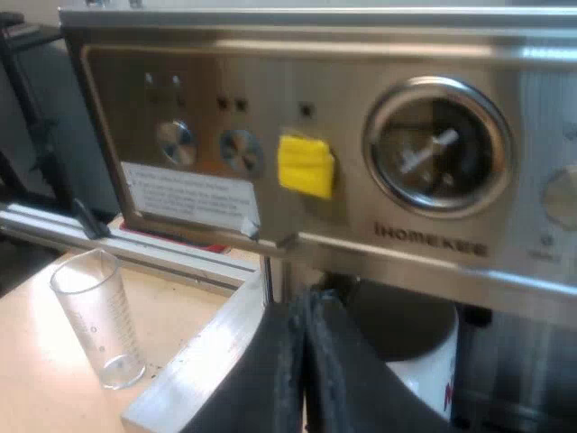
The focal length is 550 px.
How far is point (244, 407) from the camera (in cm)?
7.2
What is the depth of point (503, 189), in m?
0.17
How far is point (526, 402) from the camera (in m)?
0.35
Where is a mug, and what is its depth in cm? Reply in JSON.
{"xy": [433, 379], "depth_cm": 28.3}
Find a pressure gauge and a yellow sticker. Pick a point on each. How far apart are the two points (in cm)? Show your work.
Pressure gauge: pixel (437, 150), depth ≈ 17.0 cm
Yellow sticker: pixel (304, 165), depth ≈ 19.1 cm
Gap across the image ≈ 4.1 cm
Depth gap = 19.1 - 17.0 = 2.1 cm
Total distance = √(gap across the image² + depth gap²) = √(4.1² + 2.1²) = 4.6 cm
